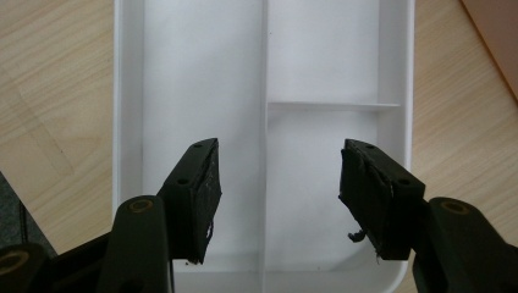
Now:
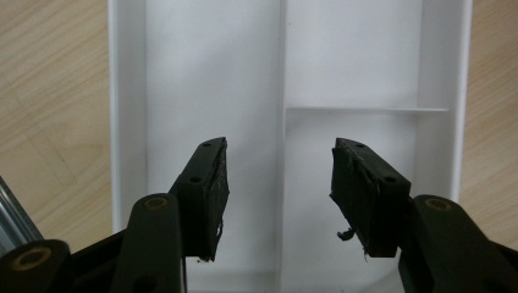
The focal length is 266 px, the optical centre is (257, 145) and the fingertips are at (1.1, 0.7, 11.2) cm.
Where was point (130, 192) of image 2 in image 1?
[127, 182]
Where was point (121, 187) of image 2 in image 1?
[121, 177]
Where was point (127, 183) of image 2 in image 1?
[125, 174]
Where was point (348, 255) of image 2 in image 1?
[326, 235]
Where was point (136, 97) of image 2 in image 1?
[134, 94]
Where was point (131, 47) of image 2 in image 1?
[131, 49]
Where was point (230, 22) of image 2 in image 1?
[219, 30]
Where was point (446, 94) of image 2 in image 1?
[398, 92]
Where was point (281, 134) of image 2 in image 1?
[263, 128]
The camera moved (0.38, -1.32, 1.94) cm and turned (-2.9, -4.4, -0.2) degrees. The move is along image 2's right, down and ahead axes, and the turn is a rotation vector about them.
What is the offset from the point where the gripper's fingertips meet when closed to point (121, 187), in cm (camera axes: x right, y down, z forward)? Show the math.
Same point in image 1: (121, 177)
Lens distortion: small
Without the rotation = (121, 177) rotated by (2.9, 4.4, 0.2) degrees = (146, 162)
Disparity in x = 146 − 121 = 25 px
Pixels from centre = 146 − 257 = -111 px
Depth = (focal length × move right − pixels from centre × move ahead) / disparity = (266 × 0.38 − (-111) × 1.94) / 25 = (101.08 − (-215.34)) / 25 = 316.42 / 25 = 12.7 cm
Right of the camera = (x − centre x) × depth / focal length = (121 − 257) × 12.7 / 266 = -6.5 cm
Down from the camera = (y − centre y) × depth / focal length = (187 − 145) × 12.7 / 266 = 2.0 cm
From the fingertips = (right, down, depth) − fingertips = (-6.5, 2.0, 12.7) − (1.1, 0.7, 11.2) = (-7.6, 1.3, 1.5) cm
Is that point where the fingertips would close? no
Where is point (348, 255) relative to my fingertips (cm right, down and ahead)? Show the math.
Same point in image 1: (326, 235)
Lens distortion: small
Without the rotation = (326, 235) rotated by (2.9, 4.4, 0.2) degrees = (347, 222)
Disparity in y = 222 − 255 = -33 px
Pixels from centre = 222 − 145 = 77 px
Depth = (focal length × move down − pixels from centre × move ahead) / disparity = (266 × (-1.32) − 77 × 1.94) / (-33) = (-351.12 − 149.38) / (-33) = -500.5 / (-33) = 15.2 cm
Right of the camera ≈ 5.3 cm
Down from the camera ≈ 6.4 cm
From the fingertips = (right, down, depth) − fingertips = (5.3, 6.4, 15.2) − (1.1, 0.7, 11.2) = (4.2, 5.7, 4.0) cm
Is that point where the fingertips would close? no
